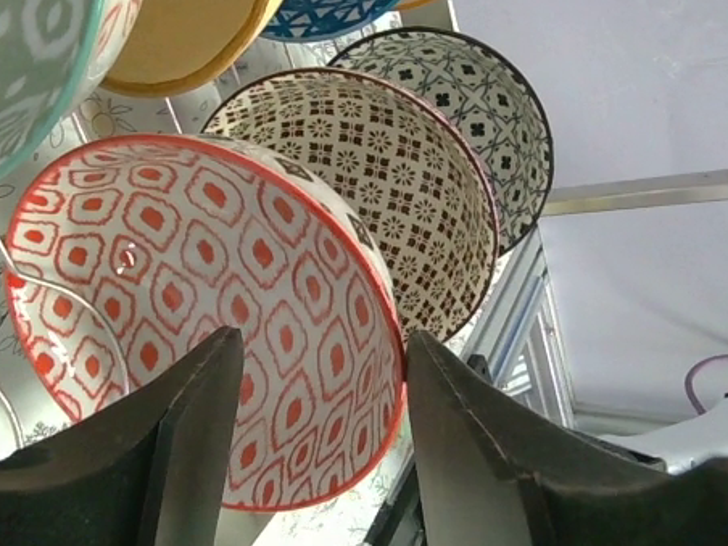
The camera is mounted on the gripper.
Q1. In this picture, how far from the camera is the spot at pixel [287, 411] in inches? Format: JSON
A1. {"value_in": 7.4}

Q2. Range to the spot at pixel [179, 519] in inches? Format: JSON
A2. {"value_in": 3.7}

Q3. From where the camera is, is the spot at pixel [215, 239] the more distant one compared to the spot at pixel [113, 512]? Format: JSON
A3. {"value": true}

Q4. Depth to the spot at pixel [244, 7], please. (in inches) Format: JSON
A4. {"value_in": 5.7}

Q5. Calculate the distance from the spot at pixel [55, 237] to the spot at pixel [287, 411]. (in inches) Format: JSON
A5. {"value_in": 3.3}

